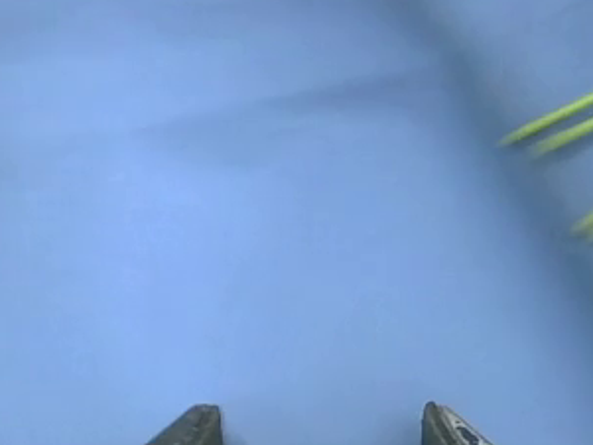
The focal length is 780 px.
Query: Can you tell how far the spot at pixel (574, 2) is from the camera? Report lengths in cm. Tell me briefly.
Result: Estimated at 37.4 cm.
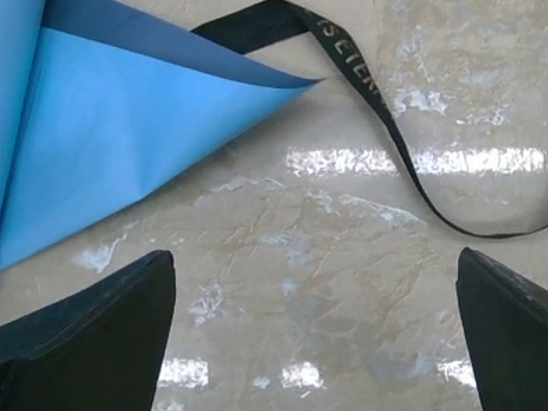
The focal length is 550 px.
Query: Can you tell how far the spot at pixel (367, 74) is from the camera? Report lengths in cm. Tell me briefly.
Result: Estimated at 28.9 cm.
